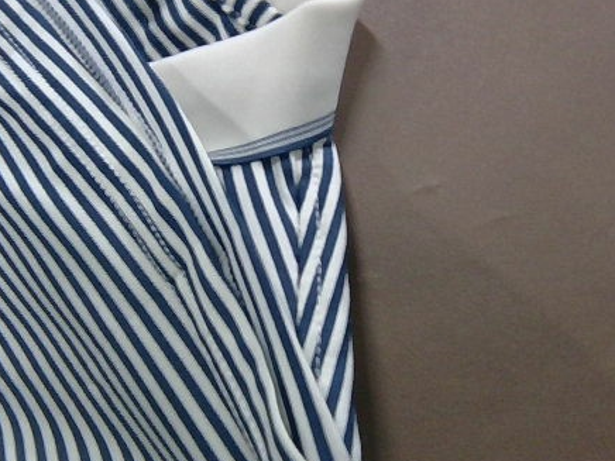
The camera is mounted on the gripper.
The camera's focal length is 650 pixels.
Question: Along the viewing direction, how far away is the point at [74, 391]? Tell me briefly.
Answer: 20 cm from the camera.

Question: Along the viewing direction, how far away is the point at [244, 401]? Tell me briefly.
Answer: 18 cm from the camera.

Question: Along the viewing direction, how far away is the point at [172, 99]? Tell me briefly.
Answer: 19 cm from the camera.

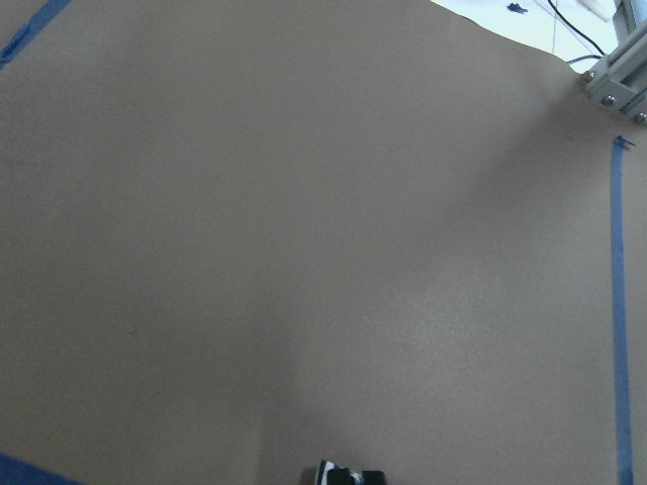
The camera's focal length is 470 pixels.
Question: Along the viewing direction, how far away is the point at [381, 466]? Tell me briefly.
Answer: 22 cm from the camera.

Question: Along the viewing direction, how far away is the point at [147, 399]? Tell me briefly.
Answer: 21 cm from the camera.

Question: Along the viewing direction, how far away is the point at [218, 178]? Tell me briefly.
Answer: 26 cm from the camera.

